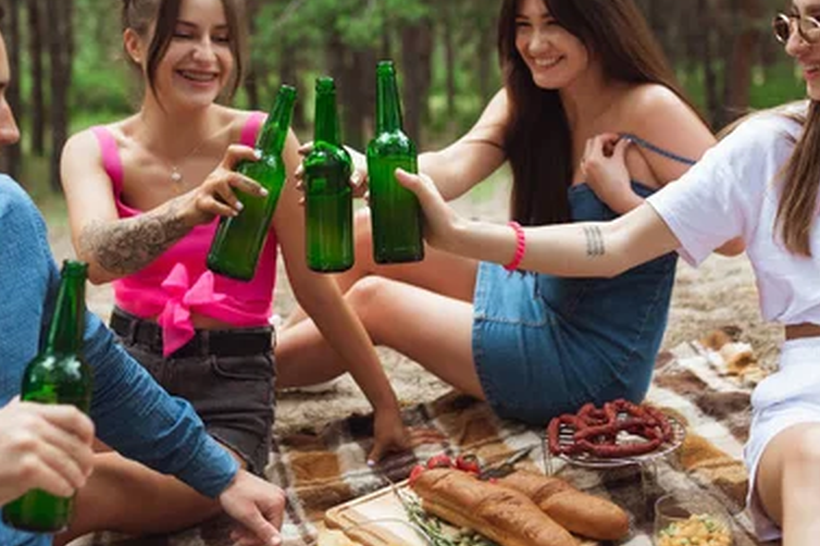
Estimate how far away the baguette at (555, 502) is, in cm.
288.1
